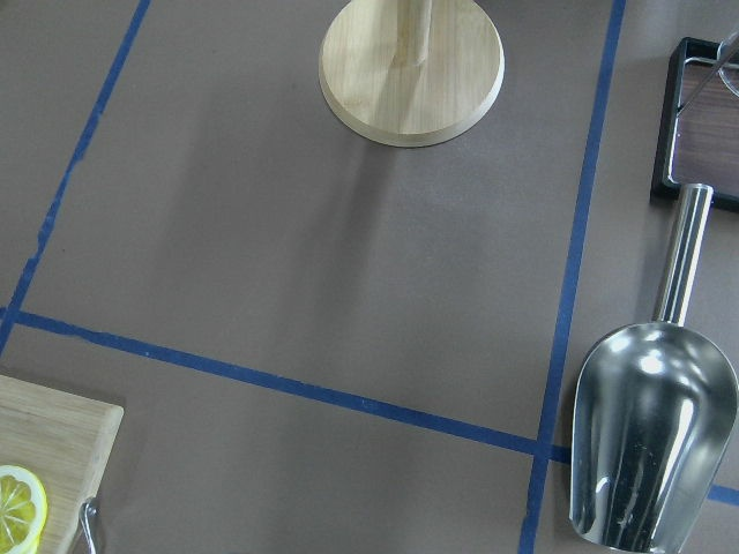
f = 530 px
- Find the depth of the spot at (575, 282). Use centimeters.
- The spot at (575, 282) sits about 39.2 centimeters away.
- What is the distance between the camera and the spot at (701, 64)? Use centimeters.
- That's 42.4 centimeters.
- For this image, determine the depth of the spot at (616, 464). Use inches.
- The camera is 13.4 inches from the spot at (616, 464).
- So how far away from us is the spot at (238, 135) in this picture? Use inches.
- 17.1 inches or so.
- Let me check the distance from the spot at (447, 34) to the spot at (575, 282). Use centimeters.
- The distance is about 22.6 centimeters.
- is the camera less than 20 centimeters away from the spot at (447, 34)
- no
